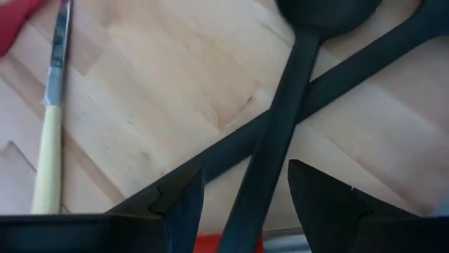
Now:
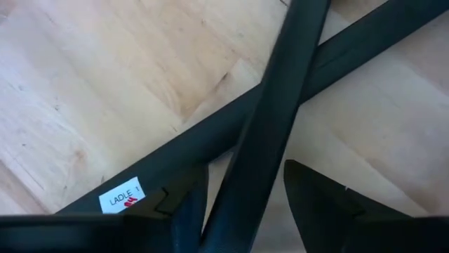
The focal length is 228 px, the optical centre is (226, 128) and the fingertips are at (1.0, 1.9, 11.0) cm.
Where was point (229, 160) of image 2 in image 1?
[247, 164]
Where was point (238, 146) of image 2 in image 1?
[253, 154]
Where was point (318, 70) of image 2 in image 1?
[315, 96]
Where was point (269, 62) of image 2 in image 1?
[276, 93]
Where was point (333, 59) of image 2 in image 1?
[322, 90]
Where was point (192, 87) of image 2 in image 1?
[226, 107]
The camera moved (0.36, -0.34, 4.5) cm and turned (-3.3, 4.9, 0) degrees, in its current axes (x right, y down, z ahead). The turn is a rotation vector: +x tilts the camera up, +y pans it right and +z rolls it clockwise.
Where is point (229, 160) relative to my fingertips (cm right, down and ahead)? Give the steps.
In image 1: (247, 164)
Lens distortion: small
Without the rotation = (247, 164) rotated by (3.3, -4.9, 0) degrees = (227, 151)
Disparity in y = 151 - 160 = -9 px, too small to triangulate
Depth by eye ≈ 11.0 cm
Right of the camera = (x - centre x) × depth / focal length = (229 - 226) × 11.0 / 228 = 0.1 cm
Down from the camera = (y - centre y) × depth / focal length = (160 - 128) × 11.0 / 228 = 1.5 cm
Offset = (right, down, depth) - fingertips = (0.1, 1.5, 11.0) - (1.0, 1.9, 11.0) = (-0.9, -0.4, 0.0) cm
Between the fingers? yes
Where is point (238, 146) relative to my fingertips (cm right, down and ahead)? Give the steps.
In image 1: (253, 154)
Lens distortion: too large to triangulate
Depth by eye ≈ 9.0 cm
Right of the camera = (x - centre x) × depth / focal length = (238 - 226) × 9.0 / 228 = 0.5 cm
Down from the camera = (y - centre y) × depth / focal length = (146 - 128) × 9.0 / 228 = 0.7 cm
Offset = (right, down, depth) - fingertips = (0.5, 0.7, 9.0) - (1.0, 1.9, 11.0) = (-0.5, -1.2, -2.0) cm
Between the fingers? no
